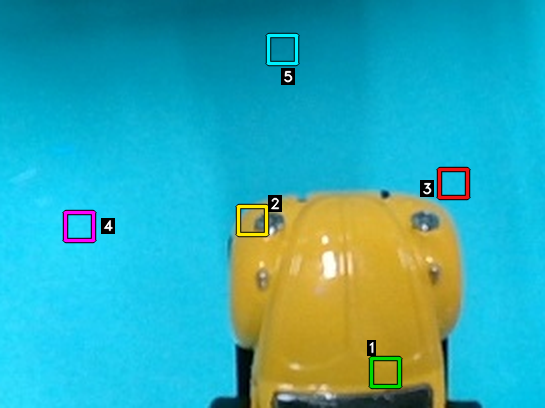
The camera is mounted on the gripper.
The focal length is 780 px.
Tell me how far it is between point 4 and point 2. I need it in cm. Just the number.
10.5
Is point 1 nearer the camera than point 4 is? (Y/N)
Y
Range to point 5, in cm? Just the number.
25.8
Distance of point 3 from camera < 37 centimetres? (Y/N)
Y
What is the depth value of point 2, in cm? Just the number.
16.1
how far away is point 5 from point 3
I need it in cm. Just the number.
7.9
